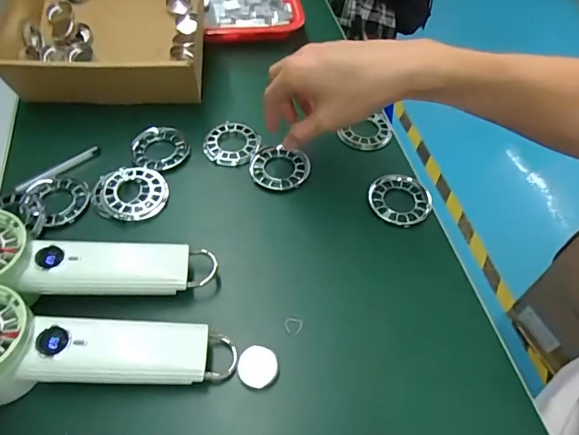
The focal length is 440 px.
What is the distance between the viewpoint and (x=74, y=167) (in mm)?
427

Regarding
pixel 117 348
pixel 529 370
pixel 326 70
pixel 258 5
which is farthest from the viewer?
pixel 529 370

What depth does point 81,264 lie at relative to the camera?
332 mm

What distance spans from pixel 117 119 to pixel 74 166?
89 millimetres

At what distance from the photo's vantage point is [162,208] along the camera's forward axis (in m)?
0.408

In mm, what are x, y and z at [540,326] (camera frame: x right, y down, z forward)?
(597, 260, 1051)

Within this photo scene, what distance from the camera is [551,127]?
34.2 cm

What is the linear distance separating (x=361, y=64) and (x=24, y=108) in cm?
37.1

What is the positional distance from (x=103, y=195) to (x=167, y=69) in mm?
139

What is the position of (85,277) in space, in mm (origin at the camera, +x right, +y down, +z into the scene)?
(-152, 44, 329)

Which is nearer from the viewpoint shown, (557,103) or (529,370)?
(557,103)

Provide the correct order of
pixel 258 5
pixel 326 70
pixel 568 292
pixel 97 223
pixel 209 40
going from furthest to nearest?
1. pixel 568 292
2. pixel 258 5
3. pixel 209 40
4. pixel 97 223
5. pixel 326 70

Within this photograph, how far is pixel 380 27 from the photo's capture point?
85.6 centimetres

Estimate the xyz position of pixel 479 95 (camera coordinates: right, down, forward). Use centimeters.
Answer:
(14.3, -9.2, 33.3)

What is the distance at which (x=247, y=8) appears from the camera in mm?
594

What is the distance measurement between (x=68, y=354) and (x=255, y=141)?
26.1 cm

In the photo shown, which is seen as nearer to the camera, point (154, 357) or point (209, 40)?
point (154, 357)

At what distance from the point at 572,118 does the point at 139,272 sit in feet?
1.141

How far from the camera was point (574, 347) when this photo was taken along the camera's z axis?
0.958 meters

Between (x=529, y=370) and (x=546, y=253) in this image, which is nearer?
(x=546, y=253)

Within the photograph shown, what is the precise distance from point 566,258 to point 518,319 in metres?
0.266

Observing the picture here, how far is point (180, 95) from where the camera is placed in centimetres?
47.8

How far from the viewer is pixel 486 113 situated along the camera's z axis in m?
0.348
